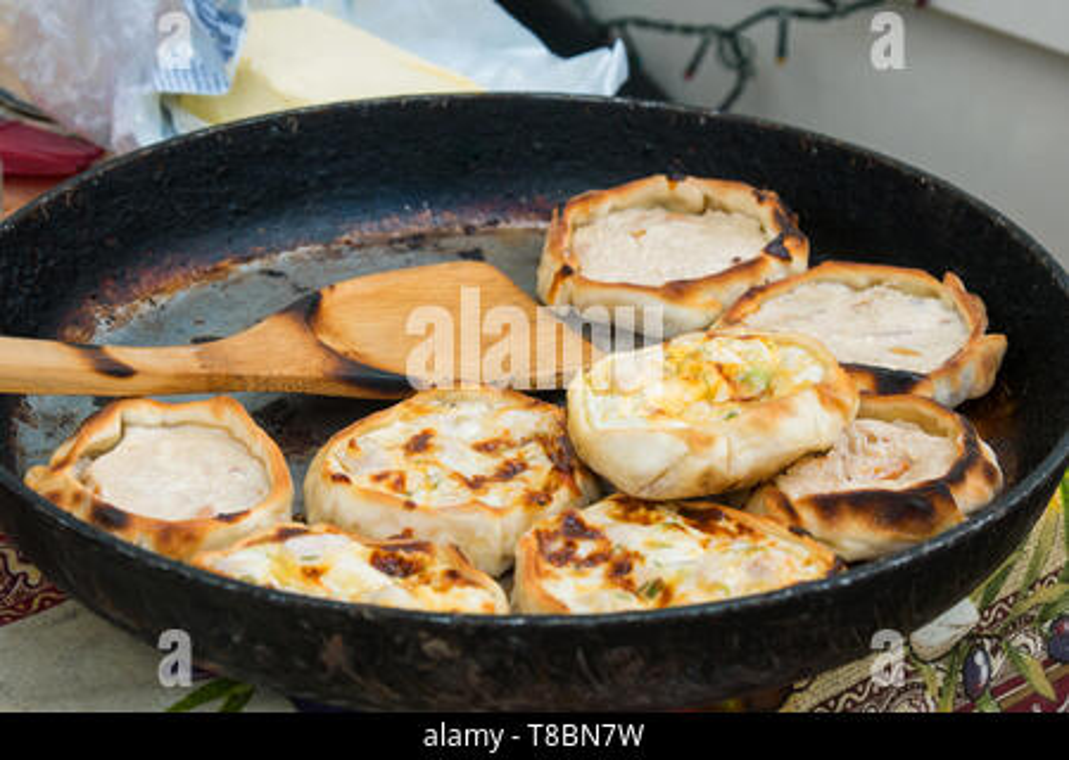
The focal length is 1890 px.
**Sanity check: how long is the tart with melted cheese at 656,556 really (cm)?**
10.0 cm

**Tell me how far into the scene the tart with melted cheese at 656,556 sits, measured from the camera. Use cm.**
60.8 cm

